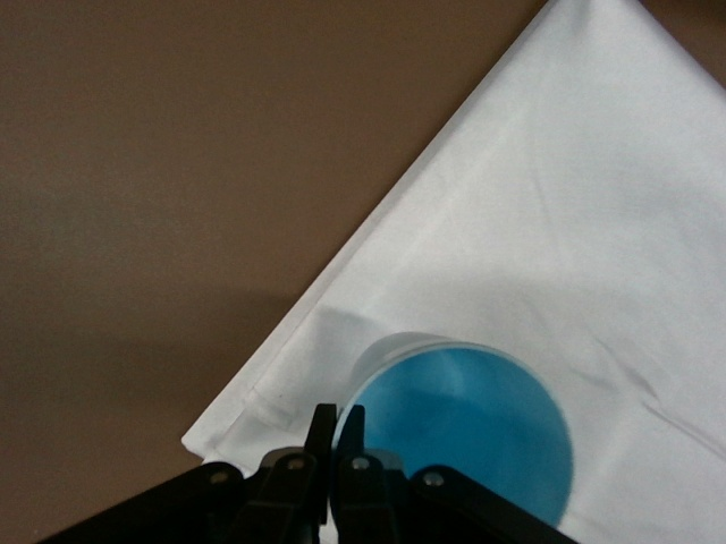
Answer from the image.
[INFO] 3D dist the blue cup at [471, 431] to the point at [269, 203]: 6.1 inches
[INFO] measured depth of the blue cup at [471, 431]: 7.8 inches
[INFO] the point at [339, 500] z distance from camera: 3.9 inches
